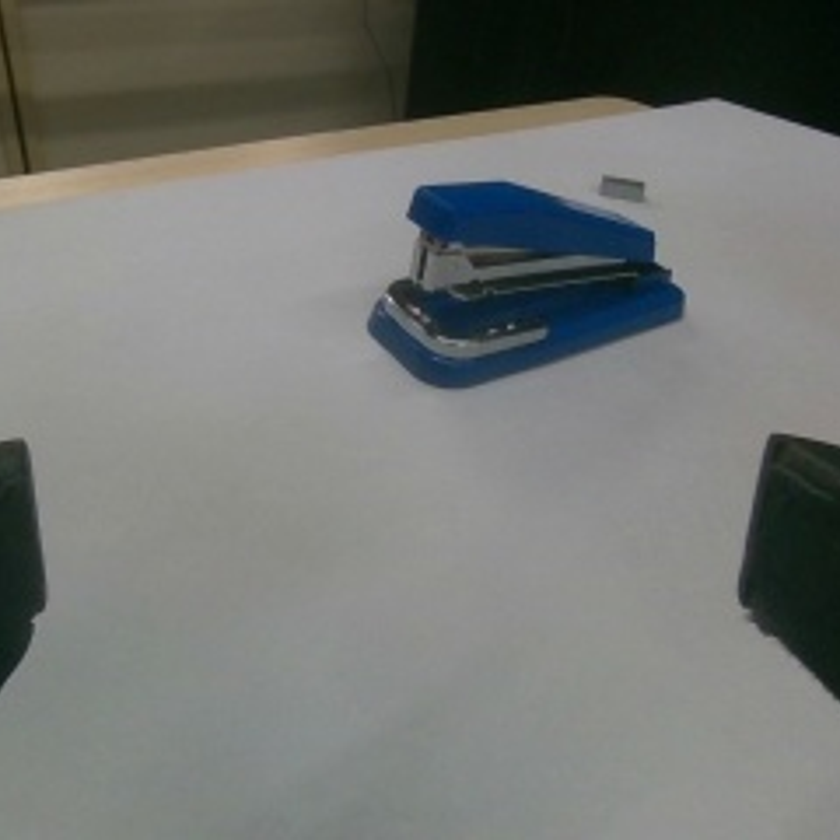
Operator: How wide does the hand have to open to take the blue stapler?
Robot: 68mm
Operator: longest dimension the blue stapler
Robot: 108mm
